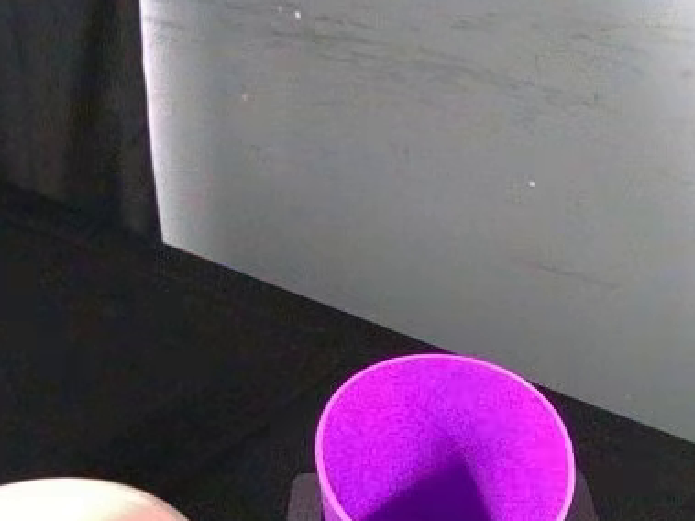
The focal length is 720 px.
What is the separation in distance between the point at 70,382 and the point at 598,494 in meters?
0.333

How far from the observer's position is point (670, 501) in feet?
1.288

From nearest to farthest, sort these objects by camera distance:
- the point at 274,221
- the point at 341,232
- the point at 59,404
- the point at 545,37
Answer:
the point at 59,404, the point at 545,37, the point at 341,232, the point at 274,221

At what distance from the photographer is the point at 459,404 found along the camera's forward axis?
0.163m

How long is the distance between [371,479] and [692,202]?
1.982 feet

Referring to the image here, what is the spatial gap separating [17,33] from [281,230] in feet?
1.332

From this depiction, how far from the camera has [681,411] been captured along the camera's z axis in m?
0.749

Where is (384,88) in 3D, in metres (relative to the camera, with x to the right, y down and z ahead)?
(0.043, -0.197, 0.820)

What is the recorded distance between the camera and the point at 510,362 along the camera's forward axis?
84.8 cm

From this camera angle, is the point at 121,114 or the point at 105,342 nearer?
the point at 105,342

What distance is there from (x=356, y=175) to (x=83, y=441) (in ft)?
1.719

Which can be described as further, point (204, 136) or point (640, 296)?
point (204, 136)

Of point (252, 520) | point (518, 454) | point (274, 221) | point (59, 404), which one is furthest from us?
point (274, 221)

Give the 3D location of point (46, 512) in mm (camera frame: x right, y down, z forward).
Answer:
(-115, 96, 285)

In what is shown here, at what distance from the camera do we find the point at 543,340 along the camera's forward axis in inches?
32.01

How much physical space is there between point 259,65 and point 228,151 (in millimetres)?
138

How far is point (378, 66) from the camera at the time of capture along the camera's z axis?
815 millimetres

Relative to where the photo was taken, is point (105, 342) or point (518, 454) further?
point (105, 342)

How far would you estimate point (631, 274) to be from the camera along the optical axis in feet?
2.383

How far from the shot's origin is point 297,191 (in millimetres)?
946

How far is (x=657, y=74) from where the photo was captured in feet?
2.123

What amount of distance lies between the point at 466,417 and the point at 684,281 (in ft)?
2.025

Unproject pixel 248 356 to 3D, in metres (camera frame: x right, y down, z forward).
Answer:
(-0.068, 0.067, 0.511)
